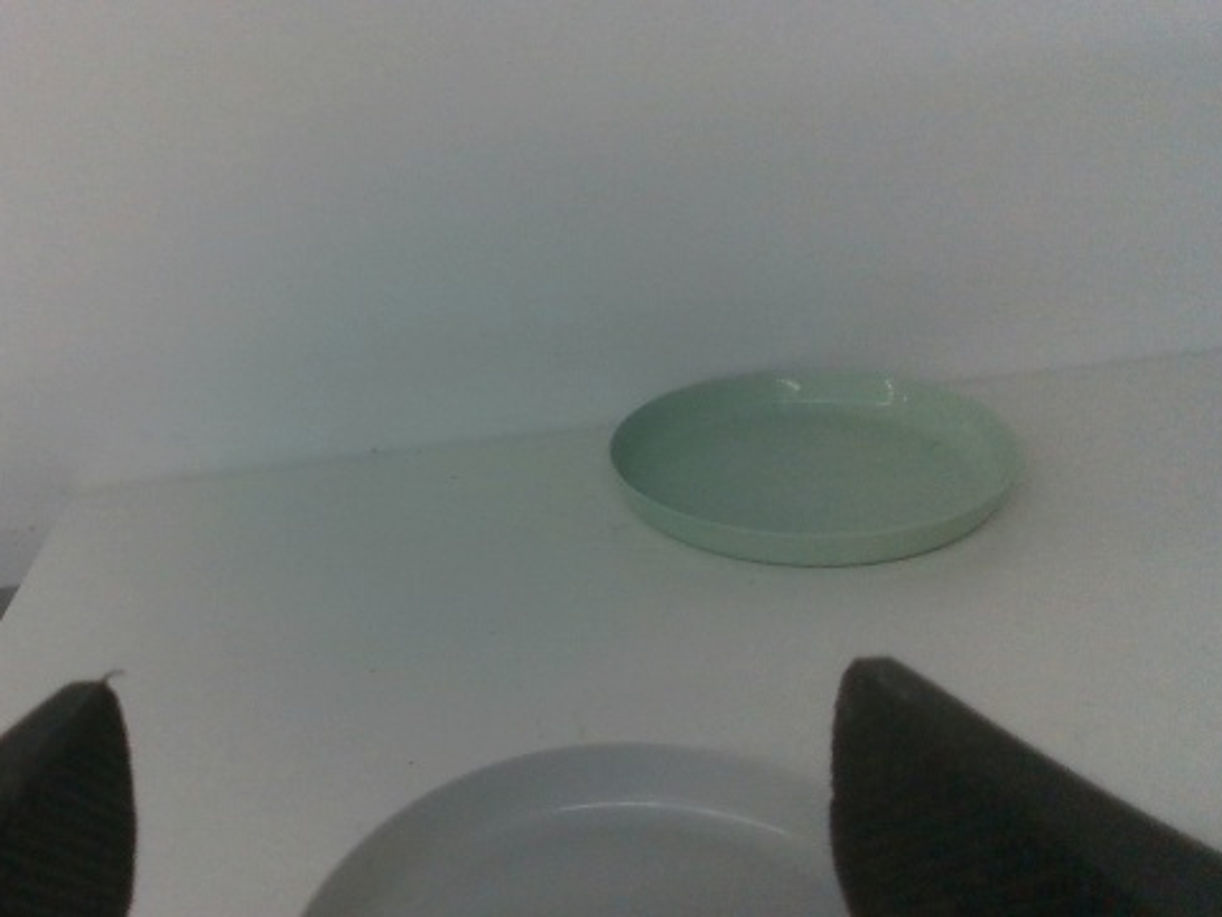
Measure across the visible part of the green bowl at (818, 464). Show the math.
True size ≈ 19.0 cm
Edges: (614, 469), (1022, 469)
Size in the image = 1022 - 614 = 408 px
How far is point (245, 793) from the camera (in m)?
0.417
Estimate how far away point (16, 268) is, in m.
0.614
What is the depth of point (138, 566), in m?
0.581
